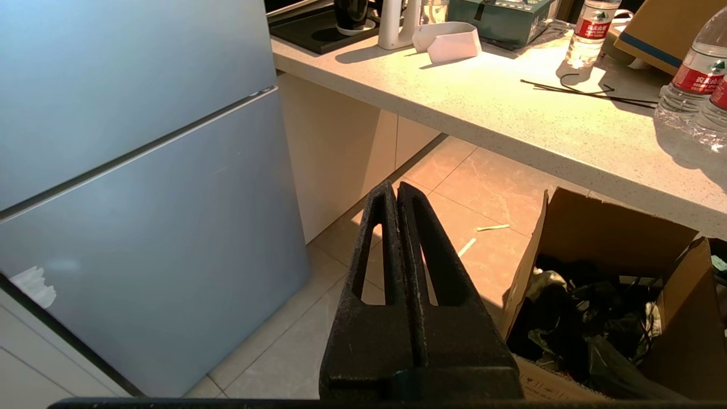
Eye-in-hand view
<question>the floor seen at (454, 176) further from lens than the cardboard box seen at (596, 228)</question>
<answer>yes</answer>
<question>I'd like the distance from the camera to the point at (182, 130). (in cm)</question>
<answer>72</answer>
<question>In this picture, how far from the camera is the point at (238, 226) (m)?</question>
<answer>0.94</answer>
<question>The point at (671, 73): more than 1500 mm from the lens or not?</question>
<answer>no</answer>
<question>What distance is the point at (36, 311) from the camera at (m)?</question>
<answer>0.72</answer>
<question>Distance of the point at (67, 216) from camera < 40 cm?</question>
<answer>no</answer>
